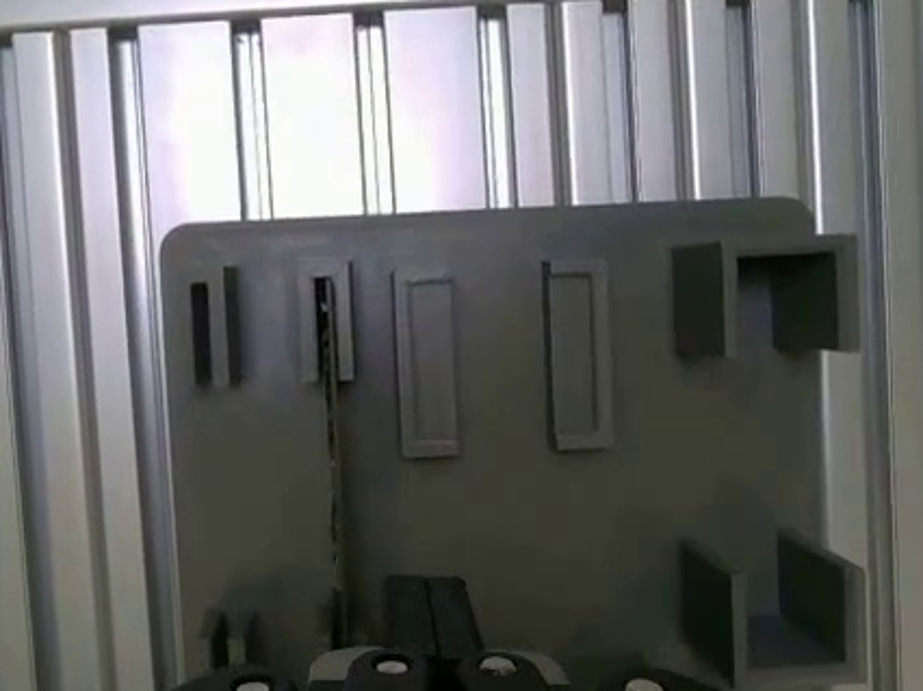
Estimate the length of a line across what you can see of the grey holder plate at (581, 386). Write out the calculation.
Physical size ≈ 20.7 cm
Edge pixels: (173, 454), (818, 441)
Size in pixels = √((818 - 173)² + (454 - 441)²) = 645 px
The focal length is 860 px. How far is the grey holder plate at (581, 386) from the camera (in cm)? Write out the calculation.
Depth = focal length · physical size / size in pixels = 860 · 20.7 / 645 = 27.6 cm
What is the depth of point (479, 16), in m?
0.28
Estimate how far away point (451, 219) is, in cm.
26.9
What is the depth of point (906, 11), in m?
0.28
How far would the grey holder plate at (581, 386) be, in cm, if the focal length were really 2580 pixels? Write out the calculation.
Depth = focal length · physical size / size in pixels = 2580 · 20.7 / 645 = 82.8 cm
